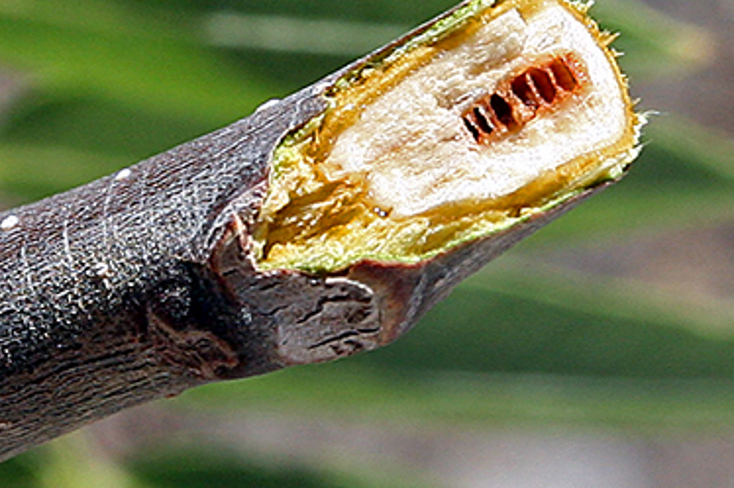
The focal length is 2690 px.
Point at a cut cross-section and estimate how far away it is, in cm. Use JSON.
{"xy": [454, 136], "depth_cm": 14.8}
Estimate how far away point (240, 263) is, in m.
0.145
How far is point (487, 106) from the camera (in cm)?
14.9
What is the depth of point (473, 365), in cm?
26.9
